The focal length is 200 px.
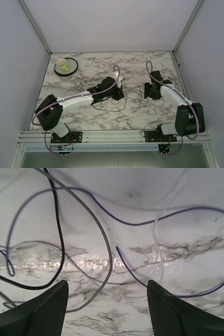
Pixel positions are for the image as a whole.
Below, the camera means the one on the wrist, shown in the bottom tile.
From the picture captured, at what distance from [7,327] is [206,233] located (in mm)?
171

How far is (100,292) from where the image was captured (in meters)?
0.217

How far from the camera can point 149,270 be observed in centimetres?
20.2

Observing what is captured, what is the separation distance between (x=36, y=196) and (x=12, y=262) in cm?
7.7

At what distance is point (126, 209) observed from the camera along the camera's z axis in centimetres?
17.6

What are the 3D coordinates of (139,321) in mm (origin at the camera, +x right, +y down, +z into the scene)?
(32, 81, 232)

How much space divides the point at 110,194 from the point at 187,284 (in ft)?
0.387

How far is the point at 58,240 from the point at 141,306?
4.50 inches

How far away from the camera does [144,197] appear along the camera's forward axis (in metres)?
0.171

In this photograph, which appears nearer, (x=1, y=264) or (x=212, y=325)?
(x=212, y=325)

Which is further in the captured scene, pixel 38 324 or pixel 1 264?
pixel 1 264

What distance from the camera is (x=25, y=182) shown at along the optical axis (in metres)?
0.171

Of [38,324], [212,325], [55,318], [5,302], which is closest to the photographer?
[212,325]

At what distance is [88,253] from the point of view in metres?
0.197

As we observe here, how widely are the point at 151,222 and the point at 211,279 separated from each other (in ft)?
0.282

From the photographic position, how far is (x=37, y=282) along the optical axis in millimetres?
217

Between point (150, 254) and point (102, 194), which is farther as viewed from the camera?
point (150, 254)

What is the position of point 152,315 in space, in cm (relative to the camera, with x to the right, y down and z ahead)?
(2.7, 4.3, 13.3)

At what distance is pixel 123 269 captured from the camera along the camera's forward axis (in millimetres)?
203

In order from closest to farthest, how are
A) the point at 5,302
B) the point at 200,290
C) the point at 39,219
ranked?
1. the point at 39,219
2. the point at 200,290
3. the point at 5,302

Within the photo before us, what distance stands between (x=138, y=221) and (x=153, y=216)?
0.047 ft

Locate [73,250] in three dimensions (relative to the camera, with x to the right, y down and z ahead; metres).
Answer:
(-0.038, -0.002, 0.197)

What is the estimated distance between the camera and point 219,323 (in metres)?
0.070
